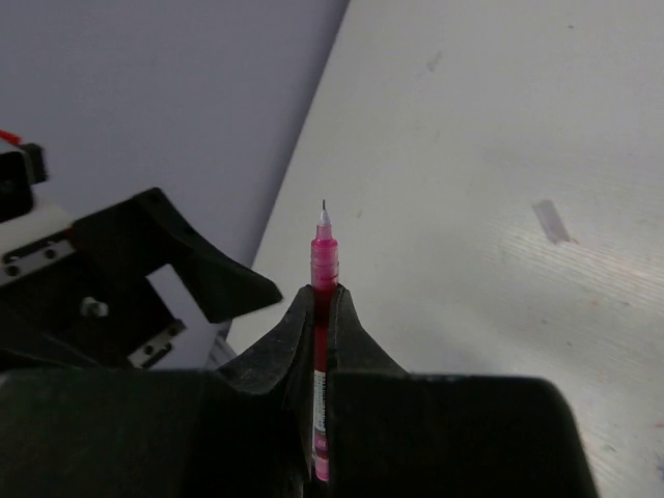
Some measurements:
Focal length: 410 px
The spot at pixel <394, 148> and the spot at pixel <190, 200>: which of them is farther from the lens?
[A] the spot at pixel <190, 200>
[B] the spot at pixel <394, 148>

[A]

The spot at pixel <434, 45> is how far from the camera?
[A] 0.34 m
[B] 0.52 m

[B]

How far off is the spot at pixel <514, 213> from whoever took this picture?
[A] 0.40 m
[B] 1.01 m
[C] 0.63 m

[A]

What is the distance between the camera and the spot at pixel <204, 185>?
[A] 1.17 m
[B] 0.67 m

[B]

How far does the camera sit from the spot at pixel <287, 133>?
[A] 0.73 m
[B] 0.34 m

[A]

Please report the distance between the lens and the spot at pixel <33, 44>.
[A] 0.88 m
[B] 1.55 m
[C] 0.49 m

[C]

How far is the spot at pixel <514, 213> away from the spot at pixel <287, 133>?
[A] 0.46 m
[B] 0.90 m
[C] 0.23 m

[A]

